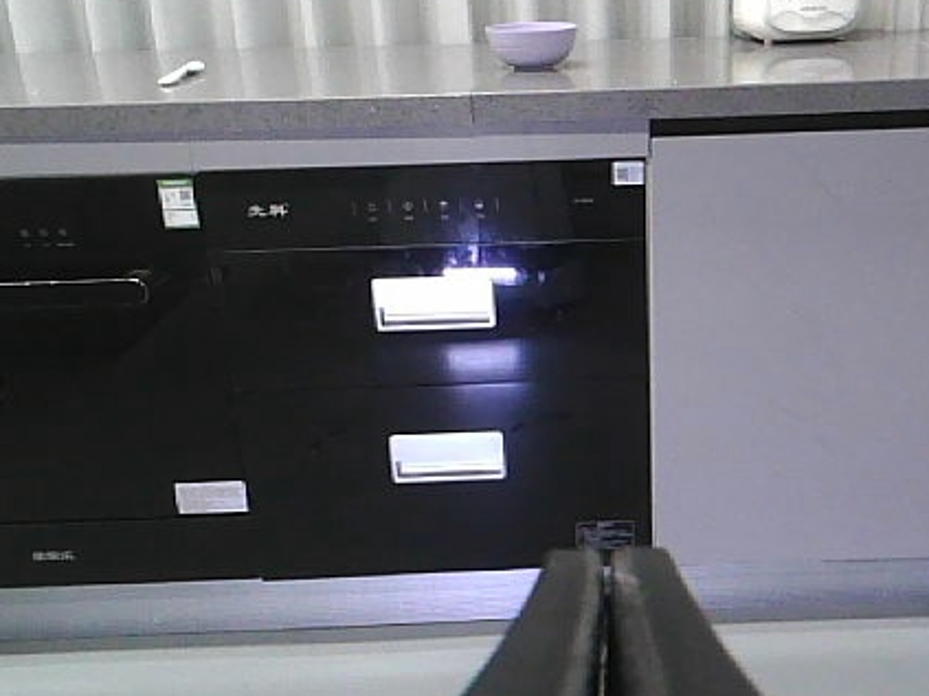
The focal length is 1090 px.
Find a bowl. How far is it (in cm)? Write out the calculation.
Pixel: (530, 45)
Endpoints: (490, 46), (572, 46)
Size in the image = 572 - 490 = 82 px
True size ~ 11.7 cm
Distance from the camera = focal length * true size / size in the image = 1090 * 11.7 / 82 = 155.5 cm
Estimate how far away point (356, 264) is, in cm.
145.4
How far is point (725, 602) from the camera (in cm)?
168.1
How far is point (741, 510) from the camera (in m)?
1.614
